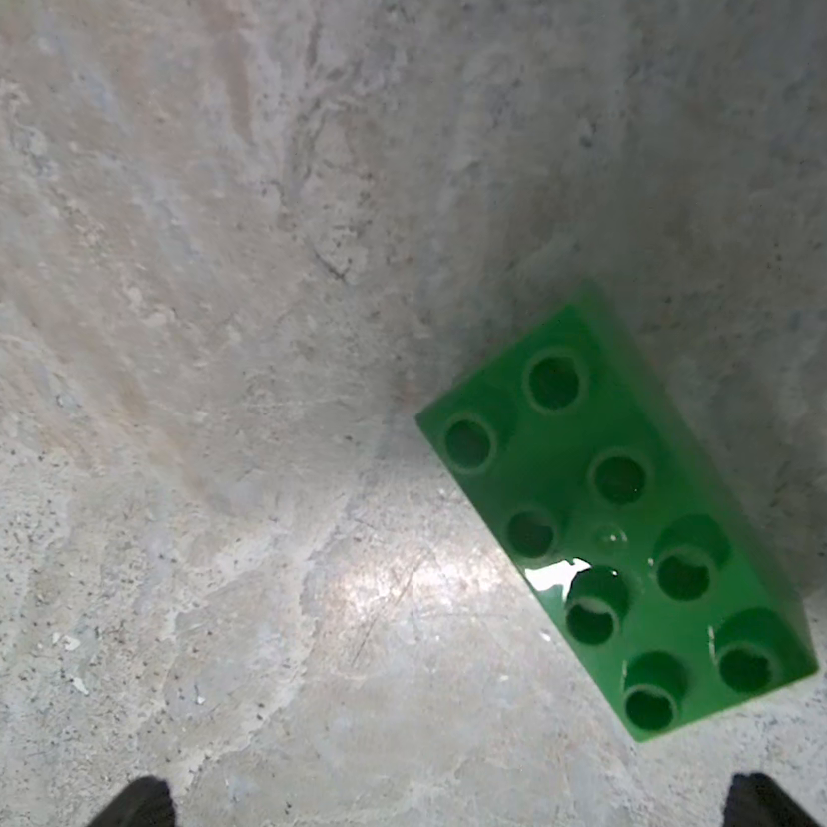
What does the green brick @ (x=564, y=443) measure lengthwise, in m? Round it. 0.06m
